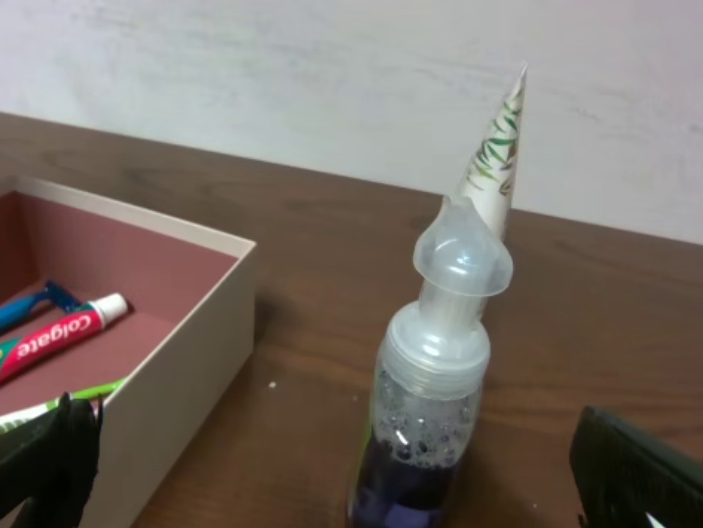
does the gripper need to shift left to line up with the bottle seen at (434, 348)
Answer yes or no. no
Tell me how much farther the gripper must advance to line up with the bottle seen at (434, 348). I'd say 0.071 meters.
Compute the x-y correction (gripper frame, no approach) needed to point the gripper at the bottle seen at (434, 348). Move 0.035 meters to the right and 0.026 meters down.
